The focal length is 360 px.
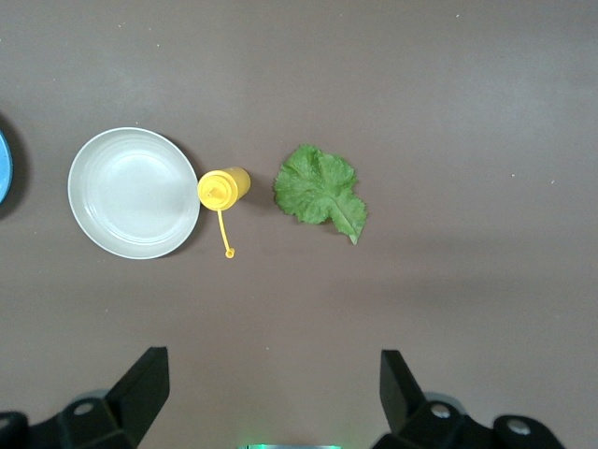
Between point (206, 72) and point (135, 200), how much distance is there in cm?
22.3

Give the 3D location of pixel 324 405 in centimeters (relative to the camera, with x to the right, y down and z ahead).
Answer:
(4.2, 31.9, 64.1)

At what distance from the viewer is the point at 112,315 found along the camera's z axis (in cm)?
60.4

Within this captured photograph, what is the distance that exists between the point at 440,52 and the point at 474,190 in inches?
8.31

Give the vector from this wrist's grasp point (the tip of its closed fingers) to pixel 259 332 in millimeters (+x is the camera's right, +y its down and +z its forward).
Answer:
(-60, 120, 447)

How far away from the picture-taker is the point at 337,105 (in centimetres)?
53.6

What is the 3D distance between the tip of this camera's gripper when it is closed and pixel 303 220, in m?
0.394

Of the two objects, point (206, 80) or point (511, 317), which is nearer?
point (206, 80)

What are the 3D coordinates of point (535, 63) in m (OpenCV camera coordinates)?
(0.344, -0.239, 0.524)

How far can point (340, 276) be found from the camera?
1.940ft

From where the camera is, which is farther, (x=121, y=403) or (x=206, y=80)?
(x=206, y=80)

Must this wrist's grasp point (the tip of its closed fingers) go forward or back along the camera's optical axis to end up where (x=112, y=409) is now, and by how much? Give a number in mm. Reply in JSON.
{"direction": "back", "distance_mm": 52}

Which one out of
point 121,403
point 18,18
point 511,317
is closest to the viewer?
point 121,403

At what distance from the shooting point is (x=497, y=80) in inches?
20.84

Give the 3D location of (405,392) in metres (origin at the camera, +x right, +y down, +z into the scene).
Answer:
(0.033, 0.053, 0.115)

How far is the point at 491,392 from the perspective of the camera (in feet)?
2.087

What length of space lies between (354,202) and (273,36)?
269 millimetres

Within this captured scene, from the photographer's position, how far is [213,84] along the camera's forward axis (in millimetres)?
529

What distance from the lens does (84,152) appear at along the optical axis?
0.526 m

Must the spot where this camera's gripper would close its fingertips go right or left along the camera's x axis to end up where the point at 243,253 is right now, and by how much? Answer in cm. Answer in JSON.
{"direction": "left", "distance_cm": 8.2}

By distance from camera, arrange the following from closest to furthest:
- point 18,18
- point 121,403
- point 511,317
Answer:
point 121,403 < point 18,18 < point 511,317

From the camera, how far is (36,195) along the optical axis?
0.562 meters

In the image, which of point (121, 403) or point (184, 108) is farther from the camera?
point (184, 108)

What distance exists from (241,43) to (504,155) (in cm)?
42.8

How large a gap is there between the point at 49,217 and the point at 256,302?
35.5cm

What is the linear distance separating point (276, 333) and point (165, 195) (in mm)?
288

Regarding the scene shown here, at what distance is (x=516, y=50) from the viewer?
1.710ft
